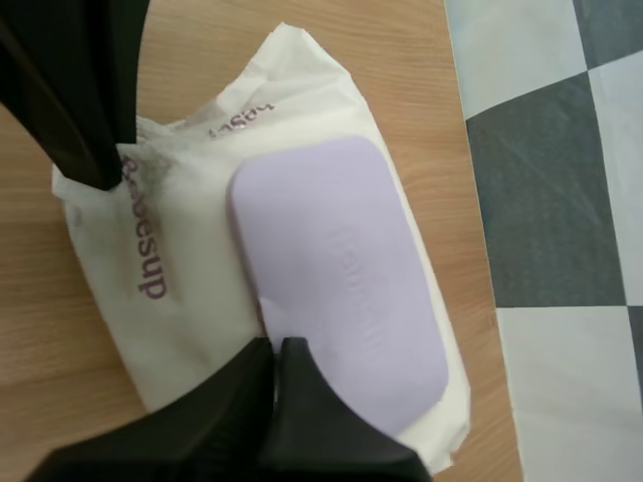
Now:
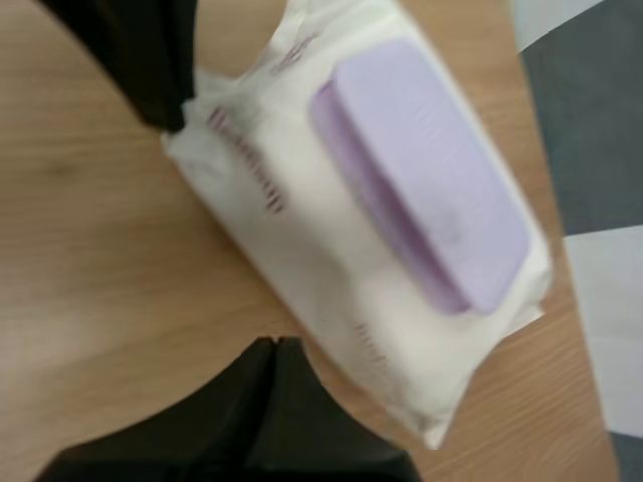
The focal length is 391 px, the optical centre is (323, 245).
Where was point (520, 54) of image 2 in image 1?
[466, 121]
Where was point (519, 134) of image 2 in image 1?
[460, 202]
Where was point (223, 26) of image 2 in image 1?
[144, 60]
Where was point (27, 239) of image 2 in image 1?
out of view
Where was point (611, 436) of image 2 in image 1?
out of view
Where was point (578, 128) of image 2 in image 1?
[515, 202]
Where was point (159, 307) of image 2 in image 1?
[16, 412]
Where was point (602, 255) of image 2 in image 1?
[531, 331]
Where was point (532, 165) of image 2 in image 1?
[471, 234]
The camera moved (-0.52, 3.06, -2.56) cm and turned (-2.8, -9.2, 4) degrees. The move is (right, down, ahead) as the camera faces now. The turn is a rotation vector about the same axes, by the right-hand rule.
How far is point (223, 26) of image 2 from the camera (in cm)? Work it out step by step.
Match in image 1: (144, 60)
Lens distortion: small
With the camera's turn undone = (144, 60) rotated by (2.8, 9.2, -4) degrees = (200, 59)
Shift in y = 59 − 26 = 33 px
Pixels from centre = 59 − 245 = -186 px
Depth = (focal length × move down − pixels from centre × move ahead) ÷ shift = (391 × 3.06 − (-186) × (-2.56)) ÷ 33 = (1196.46 − 476.16) ÷ 33 = 720.3 ÷ 33 = 21.8 cm
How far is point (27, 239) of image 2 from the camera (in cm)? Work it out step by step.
Match in image 1: out of view, so can't triangulate
Depth by eye ≈ 16.8 cm
